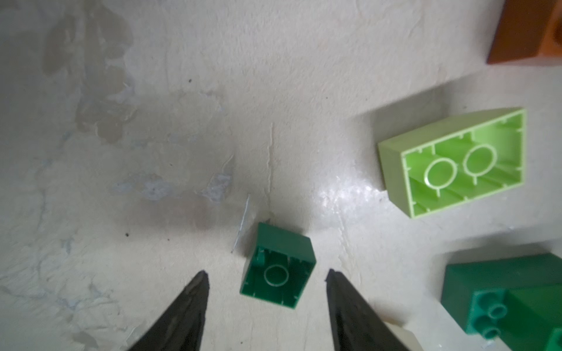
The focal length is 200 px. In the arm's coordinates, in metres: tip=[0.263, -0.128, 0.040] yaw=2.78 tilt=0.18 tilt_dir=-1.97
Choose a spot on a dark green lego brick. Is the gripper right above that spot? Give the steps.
Dark green lego brick: at (284, 260)
Going straight down, the gripper lands at: (272, 273)
Offset right in the image: about 0.006 m
Offset up in the image: about 0.007 m
Image right, in the arm's axes = (cos(yaw), sin(yaw)) = (cos(2.78), sin(2.78)) = (-0.935, 0.354)
Image up, in the arm's axes = (-sin(yaw), cos(yaw)) = (-0.354, -0.935)
Move = offset right * image right + offset up * image up = 0.006 * (-0.935, 0.354) + 0.007 * (-0.354, -0.935) = (-0.008, -0.004) m
Target = tip + move = (0.263, -0.128) + (-0.008, -0.004) = (0.255, -0.132) m
Distance to move = sqrt((-0.008)^2 + (-0.004)^2) = 0.009 m
Lined up (within 0.02 m)? 0.009 < 0.02, so yes
